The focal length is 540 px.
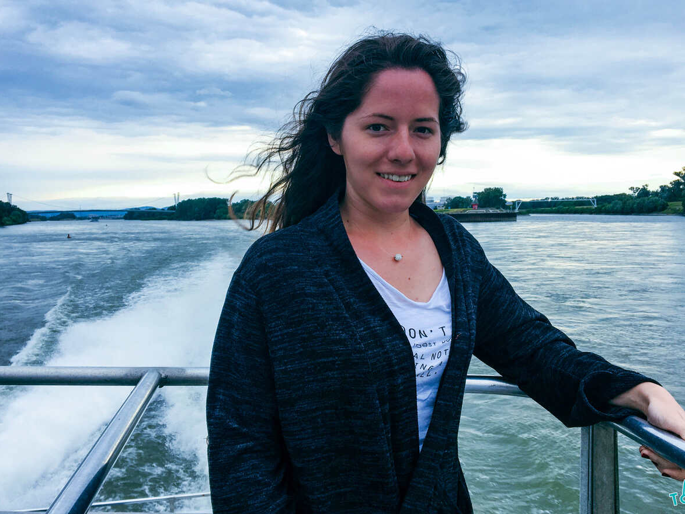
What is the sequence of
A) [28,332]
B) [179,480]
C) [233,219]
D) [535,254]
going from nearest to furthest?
[233,219]
[179,480]
[28,332]
[535,254]

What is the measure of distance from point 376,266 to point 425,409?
0.30 meters

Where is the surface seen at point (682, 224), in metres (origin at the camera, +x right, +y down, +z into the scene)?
(33.21, -3.16, 51.73)

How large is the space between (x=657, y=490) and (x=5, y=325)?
1036 cm

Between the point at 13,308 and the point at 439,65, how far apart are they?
1244 cm

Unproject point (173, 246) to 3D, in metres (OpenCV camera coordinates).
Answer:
(-7.27, -0.44, 23.43)

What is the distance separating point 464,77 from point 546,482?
14.8ft

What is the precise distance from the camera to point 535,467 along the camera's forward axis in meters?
5.03

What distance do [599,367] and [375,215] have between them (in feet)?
1.87

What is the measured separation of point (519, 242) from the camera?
1285 inches

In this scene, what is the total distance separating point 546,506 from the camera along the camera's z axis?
4.47 metres

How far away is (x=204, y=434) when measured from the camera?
4685mm

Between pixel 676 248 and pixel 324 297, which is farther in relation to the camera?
pixel 676 248

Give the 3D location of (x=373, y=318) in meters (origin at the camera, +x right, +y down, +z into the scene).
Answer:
(0.06, 0.11, 0.98)

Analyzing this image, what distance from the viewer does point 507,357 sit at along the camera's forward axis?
1256mm

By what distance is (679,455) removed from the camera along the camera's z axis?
83 centimetres

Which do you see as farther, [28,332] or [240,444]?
[28,332]

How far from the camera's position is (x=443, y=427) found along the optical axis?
1.03 metres

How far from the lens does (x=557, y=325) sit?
10.9 metres

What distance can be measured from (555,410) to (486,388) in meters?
0.16

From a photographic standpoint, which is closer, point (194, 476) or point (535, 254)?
point (194, 476)

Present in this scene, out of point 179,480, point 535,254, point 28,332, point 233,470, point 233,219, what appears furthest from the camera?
point 535,254

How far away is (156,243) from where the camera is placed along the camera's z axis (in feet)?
85.4
